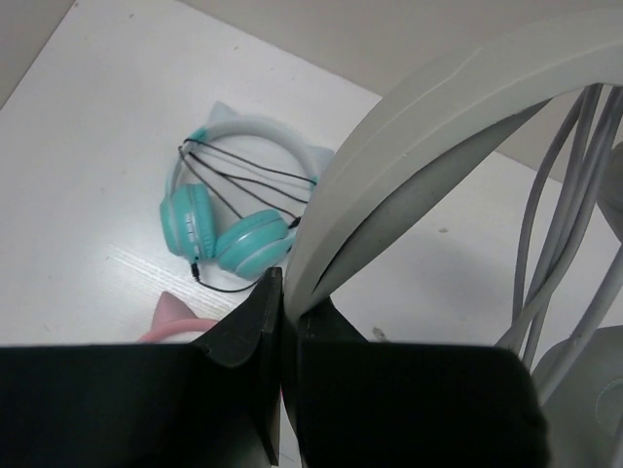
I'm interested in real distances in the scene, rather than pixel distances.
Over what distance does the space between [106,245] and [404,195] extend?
1.467 feet

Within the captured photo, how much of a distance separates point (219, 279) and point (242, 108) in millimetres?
226

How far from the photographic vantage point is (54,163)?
46.0 cm

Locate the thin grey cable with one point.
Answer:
[554, 225]

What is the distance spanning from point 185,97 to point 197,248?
0.219 m

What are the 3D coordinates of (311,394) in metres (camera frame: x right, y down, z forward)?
(0.000, 0.013, 0.032)

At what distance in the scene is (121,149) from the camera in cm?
47.5

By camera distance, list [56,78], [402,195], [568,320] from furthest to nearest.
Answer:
[568,320] → [56,78] → [402,195]

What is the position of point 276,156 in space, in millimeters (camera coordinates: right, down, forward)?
(-45, -104, 495)

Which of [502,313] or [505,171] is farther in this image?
[505,171]

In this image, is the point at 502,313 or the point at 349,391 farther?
the point at 502,313

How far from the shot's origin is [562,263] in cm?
13.7

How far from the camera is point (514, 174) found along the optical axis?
1.802 ft

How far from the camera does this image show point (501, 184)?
21.41 inches

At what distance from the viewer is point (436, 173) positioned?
0.093 meters

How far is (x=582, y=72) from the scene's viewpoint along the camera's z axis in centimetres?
7.3

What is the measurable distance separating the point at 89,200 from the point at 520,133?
0.548 meters

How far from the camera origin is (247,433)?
6.5 cm
